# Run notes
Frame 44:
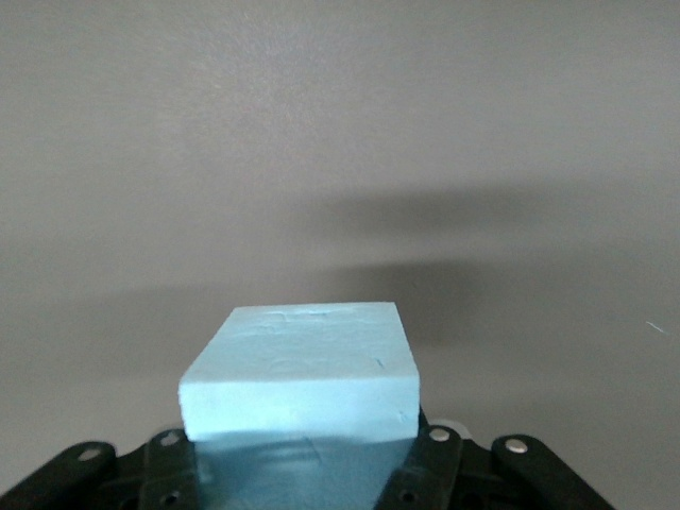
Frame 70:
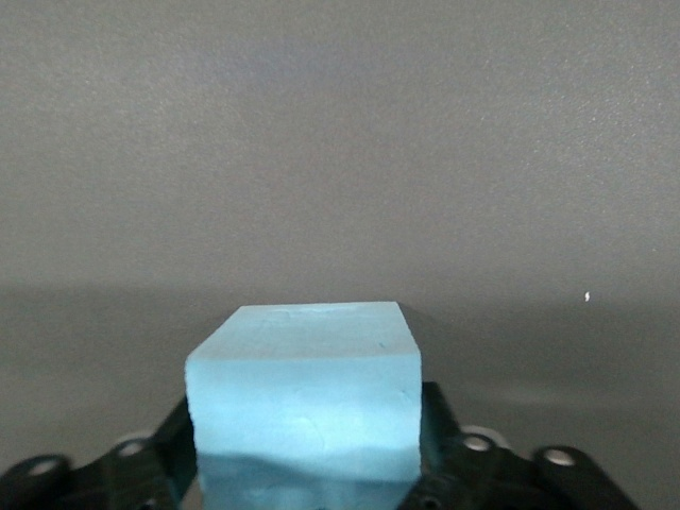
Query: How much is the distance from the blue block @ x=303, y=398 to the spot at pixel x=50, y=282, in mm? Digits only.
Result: 121
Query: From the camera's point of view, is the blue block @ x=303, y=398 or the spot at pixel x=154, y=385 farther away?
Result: spot at pixel x=154, y=385
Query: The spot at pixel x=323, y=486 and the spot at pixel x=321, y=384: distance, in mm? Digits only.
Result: 31
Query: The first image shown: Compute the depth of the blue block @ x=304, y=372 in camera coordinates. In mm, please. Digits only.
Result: 110
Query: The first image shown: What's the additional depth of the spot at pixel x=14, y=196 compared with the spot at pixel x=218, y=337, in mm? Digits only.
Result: 149
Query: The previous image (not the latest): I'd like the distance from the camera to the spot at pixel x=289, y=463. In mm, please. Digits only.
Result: 112
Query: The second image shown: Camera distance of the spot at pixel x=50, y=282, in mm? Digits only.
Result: 164
